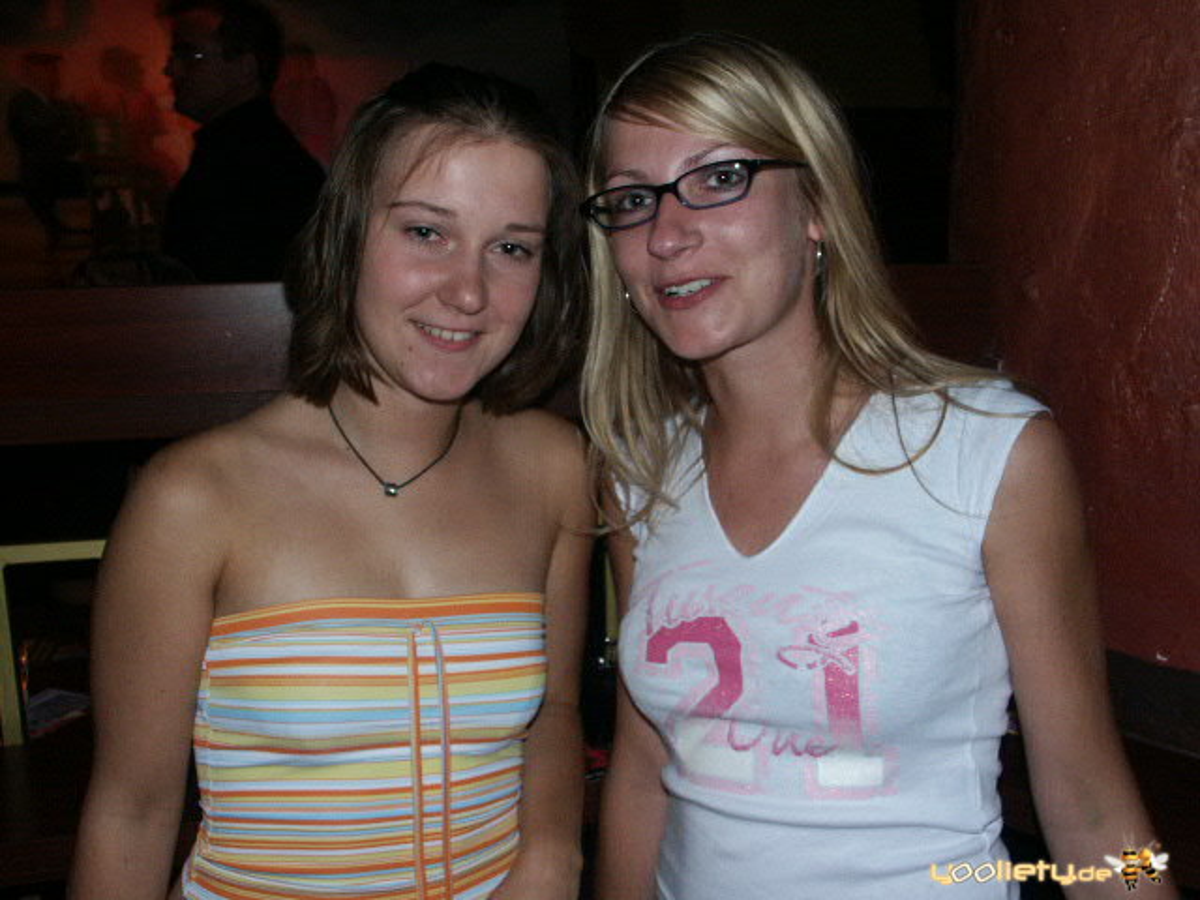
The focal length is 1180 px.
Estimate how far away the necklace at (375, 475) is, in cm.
88.5
